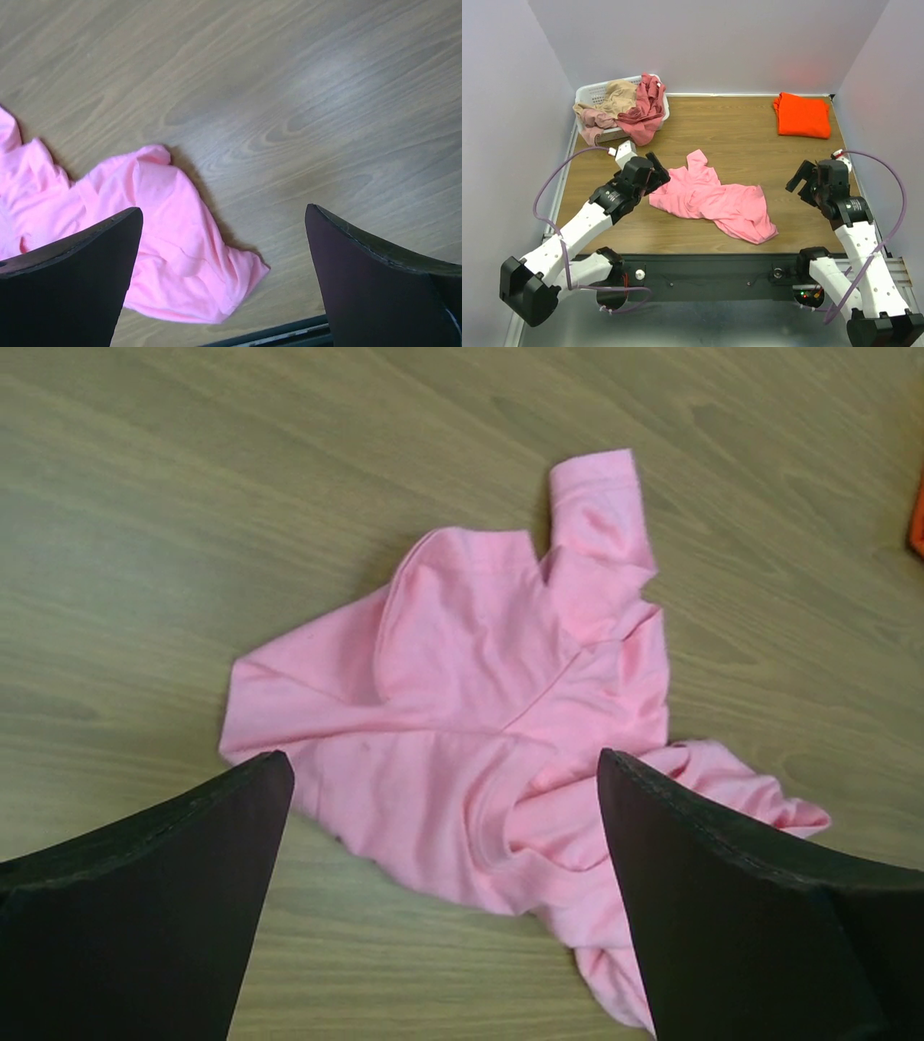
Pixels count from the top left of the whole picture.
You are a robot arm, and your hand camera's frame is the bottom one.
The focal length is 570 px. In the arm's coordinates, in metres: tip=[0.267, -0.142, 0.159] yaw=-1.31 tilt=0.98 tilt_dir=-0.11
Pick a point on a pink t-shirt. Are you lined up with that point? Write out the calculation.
Pink t-shirt: at (475, 709)
Spot straight below the gripper: (318, 734)
Offset right in the picture: about 0.083 m
Offset up in the picture: about 0.011 m
Picture right, in the arm's axes = (cos(yaw), sin(yaw)) = (cos(-1.31), sin(-1.31)) = (0.258, -0.966)
Picture up, in the arm's axes = (-sin(yaw), cos(yaw)) = (0.966, 0.258)
Move = offset right * picture right + offset up * picture up = 0.083 * (0.258, -0.966) + 0.011 * (0.966, 0.258) = (0.032, -0.077) m
Goal = tip + move = (0.267, -0.142) + (0.032, -0.077) = (0.299, -0.219) m
Distance to move = sqrt(0.032^2 + (-0.077)^2) = 0.083 m
Lined up (within 0.02 m)? 0.083 >= 0.02, so no
